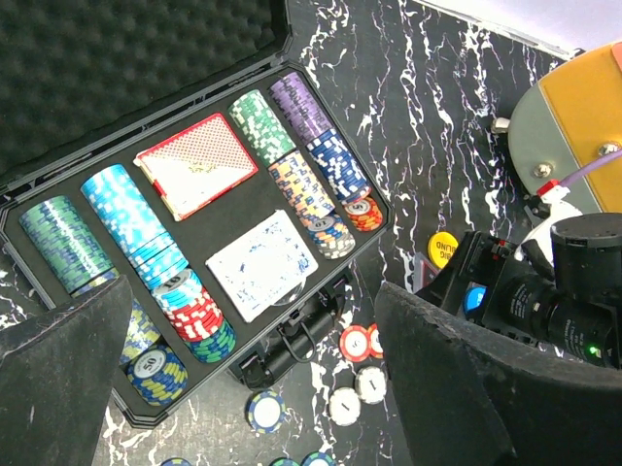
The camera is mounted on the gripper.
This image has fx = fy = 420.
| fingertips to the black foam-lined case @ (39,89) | 0.269m |
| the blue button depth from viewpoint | 0.412m |
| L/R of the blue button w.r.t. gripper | right |
